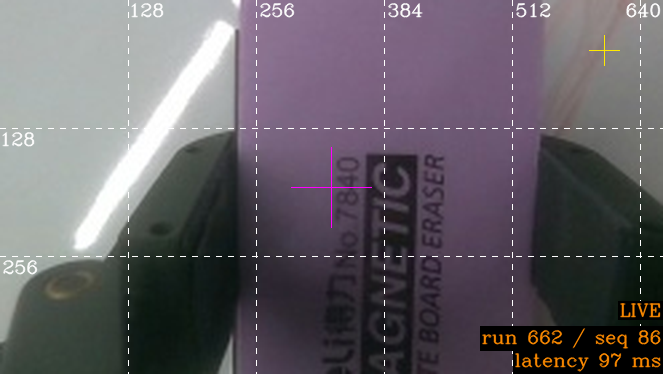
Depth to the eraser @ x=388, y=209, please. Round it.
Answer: ~8 cm
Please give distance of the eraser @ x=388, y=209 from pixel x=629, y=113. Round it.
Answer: ~7 cm
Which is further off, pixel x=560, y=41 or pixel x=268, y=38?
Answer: pixel x=560, y=41
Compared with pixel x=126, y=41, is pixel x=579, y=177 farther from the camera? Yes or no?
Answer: no
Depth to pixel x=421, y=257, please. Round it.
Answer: ~8 cm
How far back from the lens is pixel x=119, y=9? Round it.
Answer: ~12 cm
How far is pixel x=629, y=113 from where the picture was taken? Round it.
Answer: ~12 cm
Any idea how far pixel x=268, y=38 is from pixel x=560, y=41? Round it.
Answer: ~7 cm
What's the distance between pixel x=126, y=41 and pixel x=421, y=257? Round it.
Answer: ~8 cm
